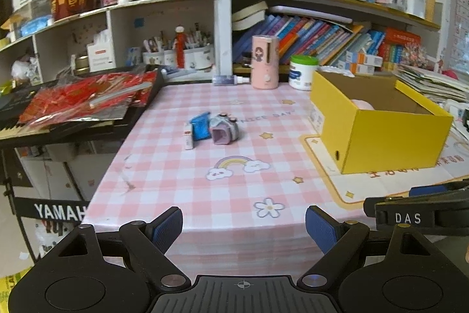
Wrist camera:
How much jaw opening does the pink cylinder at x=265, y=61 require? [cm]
8.6 centimeters

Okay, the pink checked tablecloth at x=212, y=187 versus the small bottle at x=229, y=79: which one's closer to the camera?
The pink checked tablecloth

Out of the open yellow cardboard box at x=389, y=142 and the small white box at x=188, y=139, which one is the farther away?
The small white box

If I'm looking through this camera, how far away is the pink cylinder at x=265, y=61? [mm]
695 millimeters

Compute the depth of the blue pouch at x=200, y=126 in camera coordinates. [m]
0.471 meters

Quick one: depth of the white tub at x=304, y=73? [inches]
28.1 inches

